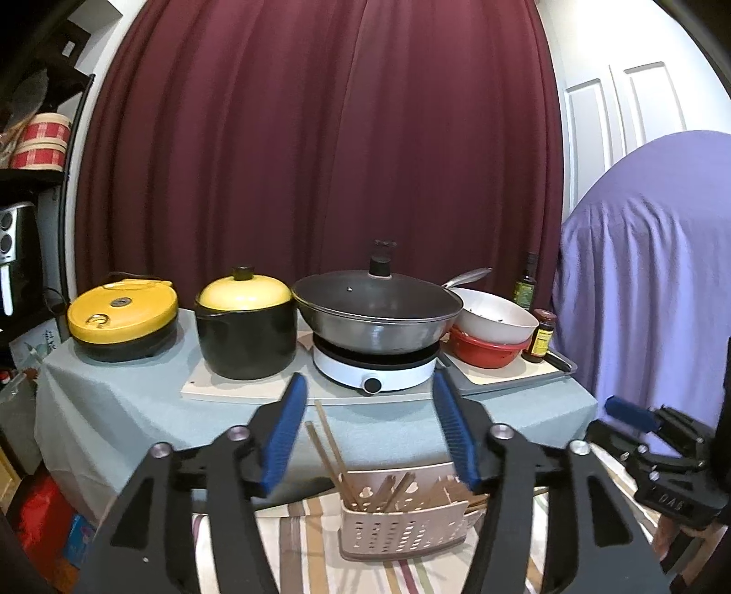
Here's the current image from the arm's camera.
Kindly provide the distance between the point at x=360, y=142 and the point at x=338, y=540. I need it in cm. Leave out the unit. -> 92.3
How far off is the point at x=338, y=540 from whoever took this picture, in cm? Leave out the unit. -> 29.4
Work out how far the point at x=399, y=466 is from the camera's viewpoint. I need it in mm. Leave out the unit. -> 402
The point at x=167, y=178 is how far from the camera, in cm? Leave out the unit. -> 63.7
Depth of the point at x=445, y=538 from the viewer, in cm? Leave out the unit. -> 27.0
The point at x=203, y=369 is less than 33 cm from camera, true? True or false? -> false
